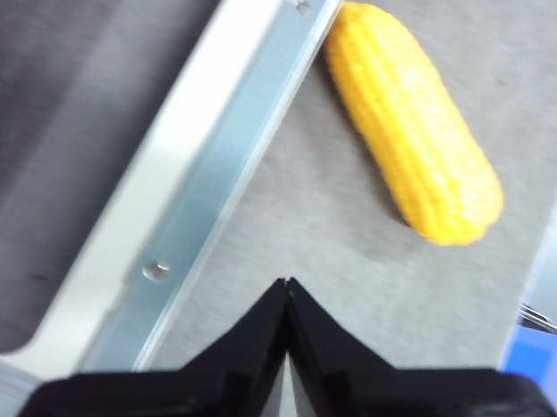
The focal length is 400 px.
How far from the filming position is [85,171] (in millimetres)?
194

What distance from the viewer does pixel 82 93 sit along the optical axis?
0.637ft

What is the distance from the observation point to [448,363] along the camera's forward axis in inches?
9.15

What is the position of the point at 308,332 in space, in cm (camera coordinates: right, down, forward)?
(0.7, 2.8, 9.2)

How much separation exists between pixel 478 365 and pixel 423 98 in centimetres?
16.0

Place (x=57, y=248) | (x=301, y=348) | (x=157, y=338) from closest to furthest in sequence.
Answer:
(x=301, y=348), (x=157, y=338), (x=57, y=248)

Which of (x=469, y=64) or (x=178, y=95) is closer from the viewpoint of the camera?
(x=178, y=95)

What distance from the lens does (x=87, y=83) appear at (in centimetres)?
19.5

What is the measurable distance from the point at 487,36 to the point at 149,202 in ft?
0.702

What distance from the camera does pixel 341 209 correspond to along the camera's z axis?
8.65 inches

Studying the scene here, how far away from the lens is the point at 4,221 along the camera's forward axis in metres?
0.188

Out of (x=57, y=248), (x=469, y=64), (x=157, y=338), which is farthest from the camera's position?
(x=469, y=64)

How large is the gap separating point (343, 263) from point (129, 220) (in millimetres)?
115

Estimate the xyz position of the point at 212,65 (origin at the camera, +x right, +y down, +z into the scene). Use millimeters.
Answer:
(-26, -57, 163)

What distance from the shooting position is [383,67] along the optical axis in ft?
0.608

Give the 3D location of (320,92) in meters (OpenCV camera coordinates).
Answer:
(0.023, -0.062, 0.217)

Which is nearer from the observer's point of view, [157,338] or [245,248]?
[157,338]

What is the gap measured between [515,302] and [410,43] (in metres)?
0.164

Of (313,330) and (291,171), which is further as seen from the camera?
(291,171)

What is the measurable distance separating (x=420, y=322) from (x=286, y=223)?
96 millimetres

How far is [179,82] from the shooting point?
0.164m

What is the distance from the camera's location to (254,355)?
84 millimetres
